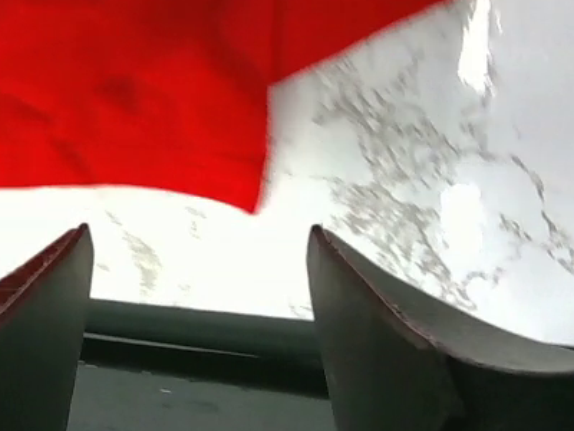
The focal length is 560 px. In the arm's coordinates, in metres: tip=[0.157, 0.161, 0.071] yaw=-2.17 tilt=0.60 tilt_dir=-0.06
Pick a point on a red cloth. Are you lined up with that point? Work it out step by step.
Red cloth: pixel (17, 0)
Going straight down, the gripper lands at: (252, 169)
Gap right in the image ≈ -0.061 m
Gap up in the image ≈ 0.059 m
Image right, in the arm's axes = (cos(yaw), sin(yaw)) = (cos(-2.17), sin(-2.17)) = (-0.564, -0.826)
Image up, in the arm's axes = (-sin(yaw), cos(yaw)) = (0.826, -0.564)
Move = gap right × image right + gap up × image up = -0.061 × (-0.564, -0.826) + 0.059 × (0.826, -0.564) = (0.083, 0.017) m
Target = tip + move = (0.157, 0.161) + (0.083, 0.017) = (0.240, 0.178) m
Distance to move = √(0.083² + 0.017²) = 0.085 m
Lined up (within 0.02 m)? 0.085 ≥ 0.02, so no
